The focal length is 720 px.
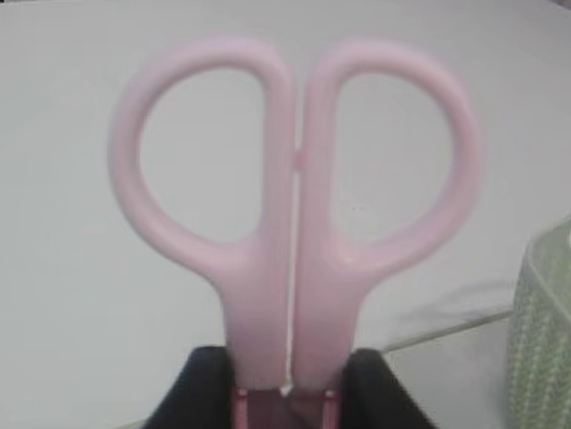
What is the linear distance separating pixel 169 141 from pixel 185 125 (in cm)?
2.8

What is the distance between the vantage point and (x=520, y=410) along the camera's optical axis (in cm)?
30.3

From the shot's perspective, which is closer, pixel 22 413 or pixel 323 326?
pixel 323 326

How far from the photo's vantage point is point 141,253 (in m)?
0.413

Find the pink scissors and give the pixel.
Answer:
(295, 204)

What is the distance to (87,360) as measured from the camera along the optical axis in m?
0.343

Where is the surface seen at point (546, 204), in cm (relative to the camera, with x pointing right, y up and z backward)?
(17.6, 0.6, -49.2)

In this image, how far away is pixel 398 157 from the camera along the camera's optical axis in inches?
20.91

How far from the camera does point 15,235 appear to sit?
418 millimetres

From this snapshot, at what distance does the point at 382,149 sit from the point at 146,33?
288 mm

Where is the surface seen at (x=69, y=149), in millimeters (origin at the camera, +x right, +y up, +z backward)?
(-151, 46, -504)

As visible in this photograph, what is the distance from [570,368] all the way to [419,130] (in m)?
0.335

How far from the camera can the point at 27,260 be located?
40.0 centimetres

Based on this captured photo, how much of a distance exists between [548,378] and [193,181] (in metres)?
0.276

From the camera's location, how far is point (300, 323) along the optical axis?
11.4 centimetres

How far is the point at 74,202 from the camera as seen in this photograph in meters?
0.451

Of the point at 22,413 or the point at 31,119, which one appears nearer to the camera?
the point at 22,413

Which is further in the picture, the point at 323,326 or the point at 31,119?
the point at 31,119
